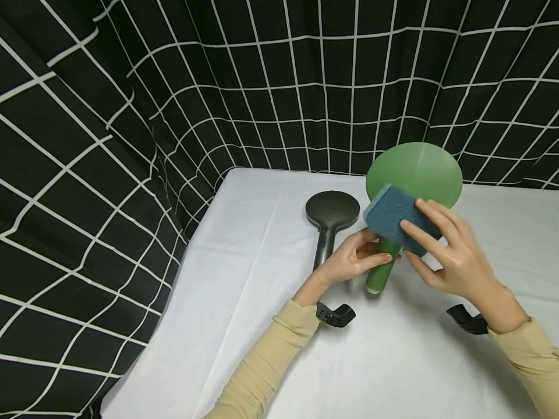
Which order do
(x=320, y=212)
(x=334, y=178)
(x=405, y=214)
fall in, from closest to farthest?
(x=405, y=214) < (x=320, y=212) < (x=334, y=178)

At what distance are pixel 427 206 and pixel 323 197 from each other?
32.7 centimetres

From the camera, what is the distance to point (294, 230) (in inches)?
23.80

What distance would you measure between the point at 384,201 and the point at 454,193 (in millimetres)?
104

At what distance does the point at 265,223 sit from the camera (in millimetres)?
625

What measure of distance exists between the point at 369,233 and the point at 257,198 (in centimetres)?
32.0

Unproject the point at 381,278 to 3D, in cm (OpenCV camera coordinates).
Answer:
(16.2, 12.2, 42.9)

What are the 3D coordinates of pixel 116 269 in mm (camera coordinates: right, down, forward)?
(-225, 93, 405)

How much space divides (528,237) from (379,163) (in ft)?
1.253

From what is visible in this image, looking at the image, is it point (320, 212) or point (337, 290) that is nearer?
point (337, 290)

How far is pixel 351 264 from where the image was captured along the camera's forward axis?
394 millimetres

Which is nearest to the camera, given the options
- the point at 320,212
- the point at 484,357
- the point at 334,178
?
the point at 484,357

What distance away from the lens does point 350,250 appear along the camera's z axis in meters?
0.406

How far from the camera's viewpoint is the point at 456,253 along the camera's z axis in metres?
0.311

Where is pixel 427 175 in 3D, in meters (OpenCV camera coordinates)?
(0.206, -0.053, 0.371)

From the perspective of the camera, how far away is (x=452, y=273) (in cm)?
31.8

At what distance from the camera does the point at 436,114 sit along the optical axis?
479 millimetres

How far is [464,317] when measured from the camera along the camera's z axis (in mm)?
368

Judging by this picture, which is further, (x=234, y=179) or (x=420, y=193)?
(x=234, y=179)

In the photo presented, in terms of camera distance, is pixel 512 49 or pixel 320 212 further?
pixel 320 212

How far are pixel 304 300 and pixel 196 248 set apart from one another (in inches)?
11.52

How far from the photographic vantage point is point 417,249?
354 mm

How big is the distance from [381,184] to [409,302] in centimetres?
24.7
